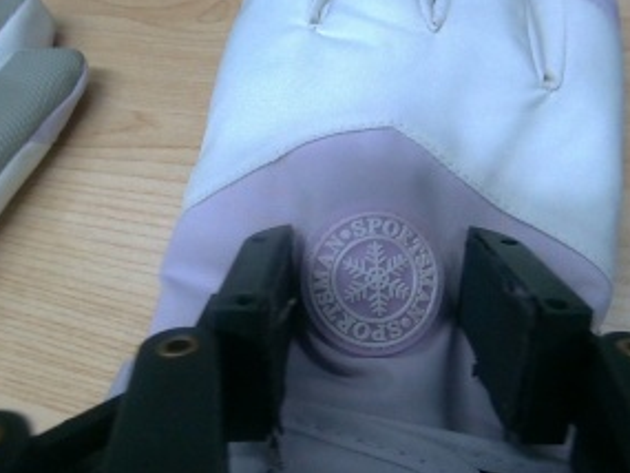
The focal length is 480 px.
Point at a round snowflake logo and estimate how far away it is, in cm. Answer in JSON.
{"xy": [372, 275], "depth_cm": 8.6}
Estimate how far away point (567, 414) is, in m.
0.071
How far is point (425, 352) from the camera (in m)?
0.087
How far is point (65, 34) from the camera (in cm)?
19.6
